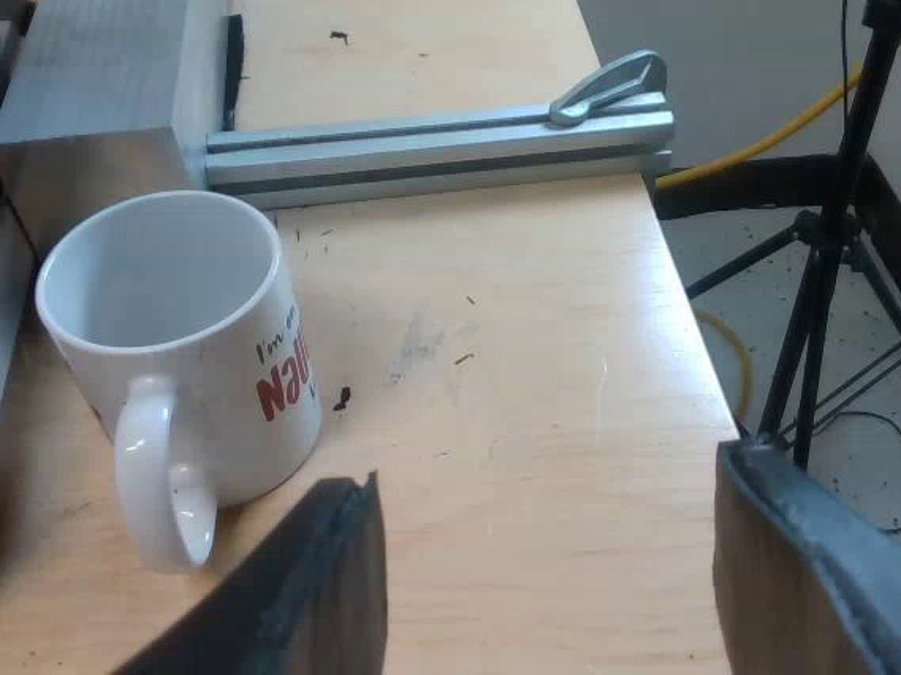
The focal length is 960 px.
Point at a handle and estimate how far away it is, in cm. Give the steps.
Position in the image: (167, 499)
Opposite edges: (131, 383), (188, 568)
Size in pixels = √((188 − 131)² + (568 − 383)²) = 194 px
Actual size ≈ 6.4 cm
Distance from the camera = focal length × actual size / size in pixels = 960 × 6.4 / 194 = 31.7 cm
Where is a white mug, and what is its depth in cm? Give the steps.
Position in the image: (167, 303)
Opposite edges: (128, 201), (251, 498)
Size in pixels = √((251 − 128)² + (498 − 201)²) = 321 px
Actual size ≈ 12.1 cm
Distance from the camera = focal length × actual size / size in pixels = 960 × 12.1 / 321 = 36.2 cm
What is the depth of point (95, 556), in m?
0.367
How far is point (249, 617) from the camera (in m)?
0.083
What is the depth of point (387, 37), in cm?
62.3
